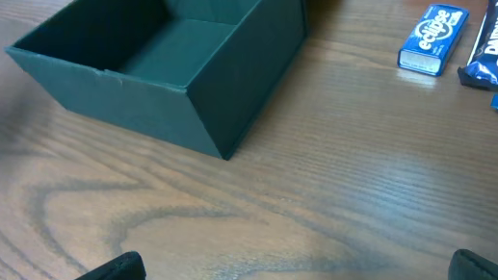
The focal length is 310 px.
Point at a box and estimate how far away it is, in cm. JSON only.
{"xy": [163, 62], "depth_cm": 35.0}
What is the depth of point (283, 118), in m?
0.28
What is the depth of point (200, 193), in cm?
24.3
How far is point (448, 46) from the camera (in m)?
0.27
